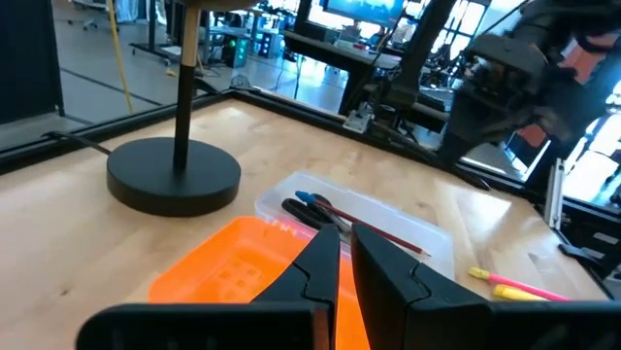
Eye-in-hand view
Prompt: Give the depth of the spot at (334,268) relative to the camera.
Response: That's 2.9 in.

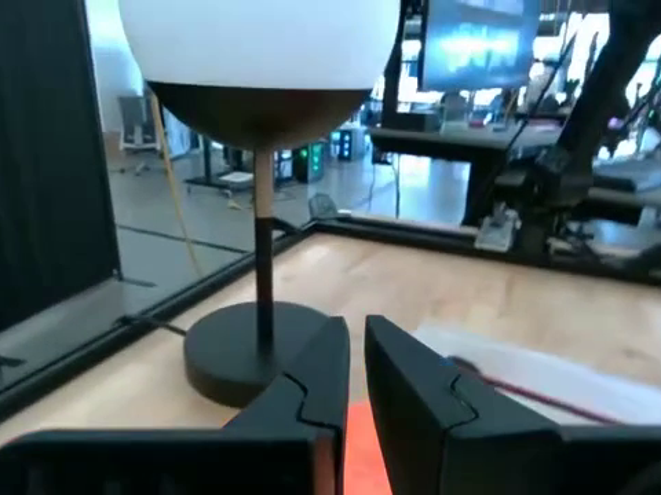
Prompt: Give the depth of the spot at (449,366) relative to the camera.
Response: That's 3.1 in.

